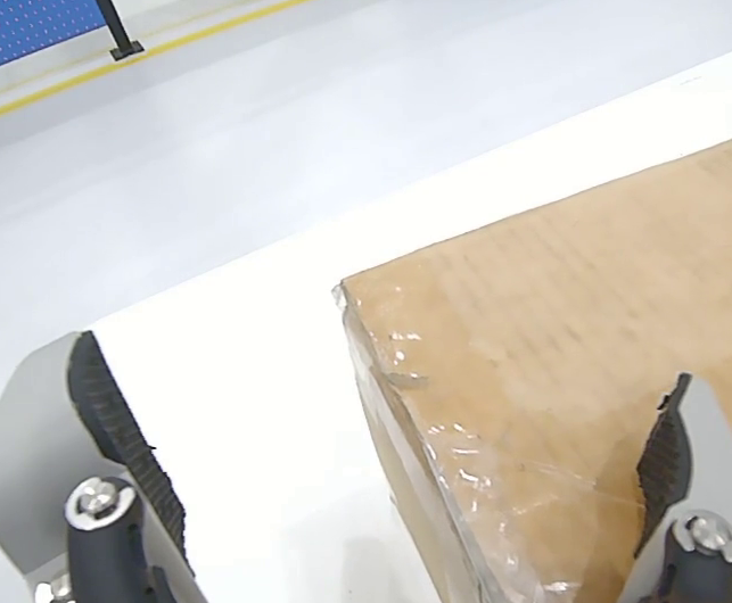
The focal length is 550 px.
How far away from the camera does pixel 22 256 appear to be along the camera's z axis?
1.638m

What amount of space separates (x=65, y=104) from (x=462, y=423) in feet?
8.578

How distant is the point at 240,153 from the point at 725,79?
153.9 cm

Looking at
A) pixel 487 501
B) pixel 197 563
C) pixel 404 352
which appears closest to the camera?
pixel 487 501

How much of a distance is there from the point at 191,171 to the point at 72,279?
51.6 cm

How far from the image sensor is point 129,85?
2.317m

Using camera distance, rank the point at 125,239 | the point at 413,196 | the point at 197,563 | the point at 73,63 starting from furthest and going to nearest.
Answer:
the point at 73,63, the point at 125,239, the point at 413,196, the point at 197,563

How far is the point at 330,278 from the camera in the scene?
40.9 cm

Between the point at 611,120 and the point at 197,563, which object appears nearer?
the point at 197,563

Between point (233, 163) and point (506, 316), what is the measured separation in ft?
5.822

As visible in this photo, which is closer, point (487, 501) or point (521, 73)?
point (487, 501)

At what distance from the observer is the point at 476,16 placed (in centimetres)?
232.6

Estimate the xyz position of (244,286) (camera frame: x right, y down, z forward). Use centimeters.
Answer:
(-9.1, -1.1, 41.6)

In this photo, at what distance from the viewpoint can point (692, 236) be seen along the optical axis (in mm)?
158

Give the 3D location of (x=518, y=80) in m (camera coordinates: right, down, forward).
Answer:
(0.530, -0.766, 1.927)

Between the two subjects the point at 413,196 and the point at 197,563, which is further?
the point at 413,196

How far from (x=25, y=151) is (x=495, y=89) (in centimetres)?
170.3

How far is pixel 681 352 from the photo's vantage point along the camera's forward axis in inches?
5.21

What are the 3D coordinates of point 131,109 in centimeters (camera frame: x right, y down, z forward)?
(-89.1, -72.7, 216.7)

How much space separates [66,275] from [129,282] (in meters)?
0.207

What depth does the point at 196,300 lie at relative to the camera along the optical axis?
41.1 centimetres

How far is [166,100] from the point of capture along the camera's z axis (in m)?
2.178

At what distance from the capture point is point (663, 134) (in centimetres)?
48.3
